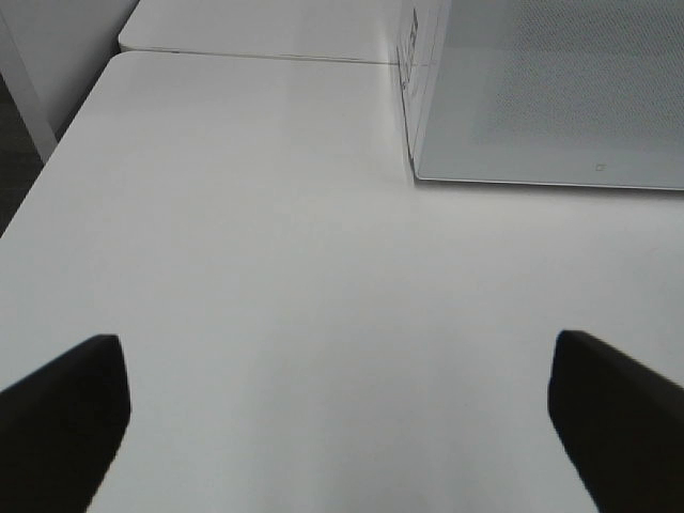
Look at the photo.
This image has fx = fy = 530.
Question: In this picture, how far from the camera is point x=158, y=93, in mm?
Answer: 622

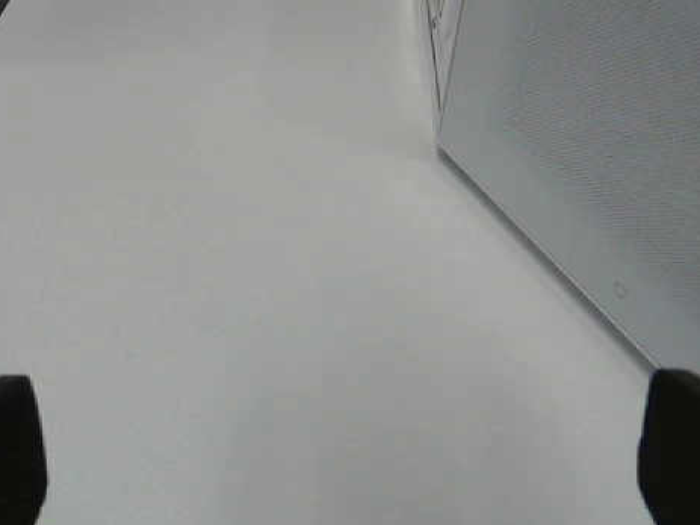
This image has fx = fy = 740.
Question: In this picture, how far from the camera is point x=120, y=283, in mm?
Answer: 445

